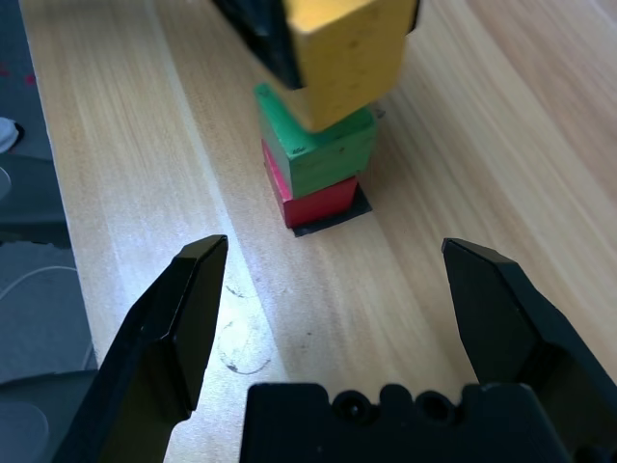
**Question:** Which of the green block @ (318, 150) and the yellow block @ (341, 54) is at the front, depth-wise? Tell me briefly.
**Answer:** the yellow block

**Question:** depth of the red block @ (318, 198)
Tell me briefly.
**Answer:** About 19.5 cm from the camera.

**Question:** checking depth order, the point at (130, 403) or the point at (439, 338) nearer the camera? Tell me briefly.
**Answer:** Closer: the point at (130, 403)

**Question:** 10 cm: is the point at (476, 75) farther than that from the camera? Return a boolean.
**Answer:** true

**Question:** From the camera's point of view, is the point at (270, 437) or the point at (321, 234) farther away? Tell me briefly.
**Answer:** Farther: the point at (321, 234)

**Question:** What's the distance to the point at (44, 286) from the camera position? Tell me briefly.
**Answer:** 101.0 cm from the camera.

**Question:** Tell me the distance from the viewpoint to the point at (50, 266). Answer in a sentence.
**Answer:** That's 103.0 cm.

